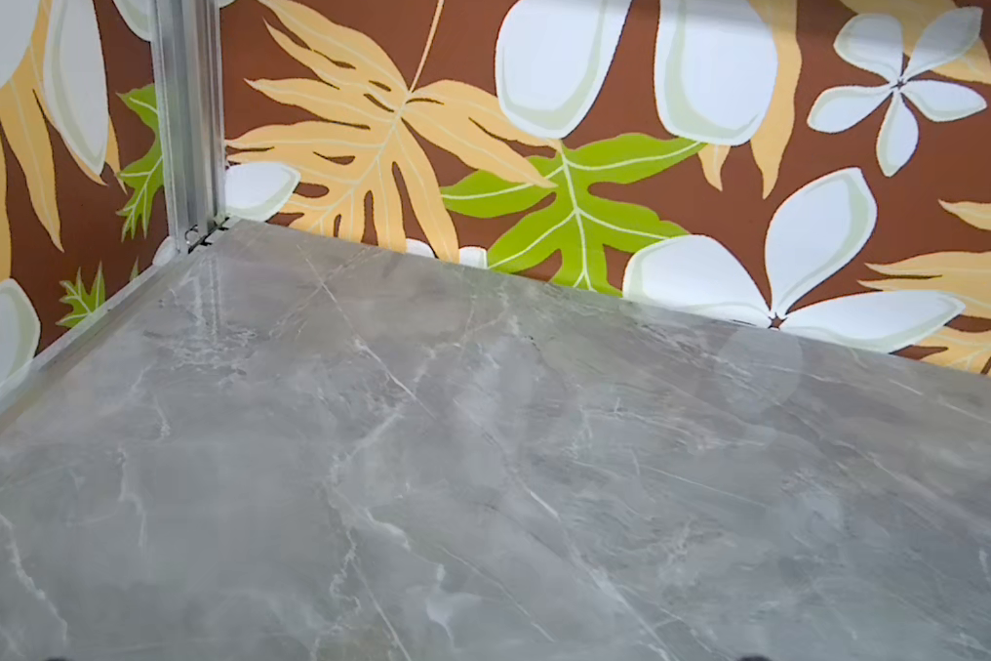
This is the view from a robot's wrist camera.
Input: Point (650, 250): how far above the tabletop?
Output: Its height is 0.8 inches.
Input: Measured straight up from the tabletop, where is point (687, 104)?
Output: Its height is 4.9 inches.
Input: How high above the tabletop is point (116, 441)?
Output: Its height is 0.0 inches.
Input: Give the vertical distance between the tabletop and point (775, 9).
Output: It's 7.3 inches up.
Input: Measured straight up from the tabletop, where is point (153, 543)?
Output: It's 0.0 inches up.
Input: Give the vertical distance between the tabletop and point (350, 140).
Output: It's 2.4 inches up.
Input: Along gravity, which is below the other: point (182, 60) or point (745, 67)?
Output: It's point (182, 60).
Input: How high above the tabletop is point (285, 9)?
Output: It's 5.7 inches up.
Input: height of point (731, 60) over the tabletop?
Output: Its height is 6.1 inches.
